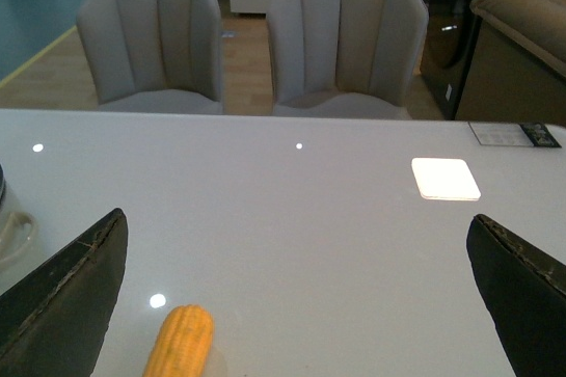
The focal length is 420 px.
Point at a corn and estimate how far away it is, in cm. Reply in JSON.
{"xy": [181, 346], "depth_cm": 37.1}
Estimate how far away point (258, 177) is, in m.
0.665
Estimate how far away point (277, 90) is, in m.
1.243
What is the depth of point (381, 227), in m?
0.566
